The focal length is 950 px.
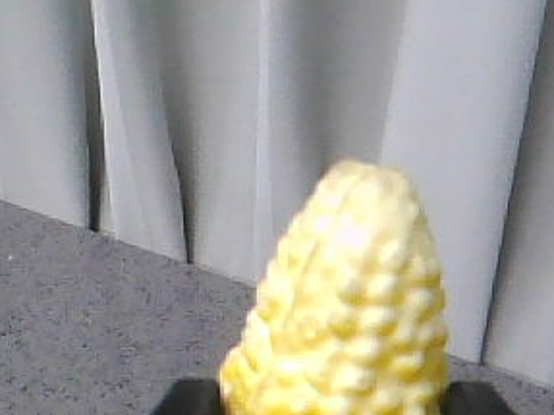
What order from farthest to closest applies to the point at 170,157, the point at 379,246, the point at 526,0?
the point at 170,157
the point at 526,0
the point at 379,246

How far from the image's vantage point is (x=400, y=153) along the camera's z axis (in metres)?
0.635

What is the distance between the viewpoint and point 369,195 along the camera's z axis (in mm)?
106

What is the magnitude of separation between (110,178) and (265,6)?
23.7 centimetres

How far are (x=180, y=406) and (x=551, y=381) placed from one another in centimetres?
63.8

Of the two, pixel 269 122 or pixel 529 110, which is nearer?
pixel 529 110

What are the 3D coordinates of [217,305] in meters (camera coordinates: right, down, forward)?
(-0.047, 0.079, 0.766)

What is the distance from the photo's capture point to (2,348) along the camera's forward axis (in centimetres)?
72.7

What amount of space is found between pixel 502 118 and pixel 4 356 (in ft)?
1.316

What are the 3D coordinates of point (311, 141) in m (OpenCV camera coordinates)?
(0.025, -0.047, 0.680)

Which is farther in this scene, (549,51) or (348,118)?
(348,118)

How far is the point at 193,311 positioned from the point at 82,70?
208 mm

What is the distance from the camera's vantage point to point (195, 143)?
2.426 feet

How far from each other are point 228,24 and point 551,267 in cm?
27.7

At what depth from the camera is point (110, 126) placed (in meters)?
0.741

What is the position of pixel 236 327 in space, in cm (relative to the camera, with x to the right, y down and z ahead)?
(-3.1, 9.4, 74.7)

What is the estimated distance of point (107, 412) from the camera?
67.8cm

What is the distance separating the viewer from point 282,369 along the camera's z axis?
0.101 m

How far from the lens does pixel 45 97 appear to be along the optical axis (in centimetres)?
77.4

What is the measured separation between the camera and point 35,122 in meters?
0.792

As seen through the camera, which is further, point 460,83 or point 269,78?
point 269,78

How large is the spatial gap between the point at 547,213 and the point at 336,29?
0.606ft

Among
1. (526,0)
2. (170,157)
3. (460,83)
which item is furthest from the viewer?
(170,157)
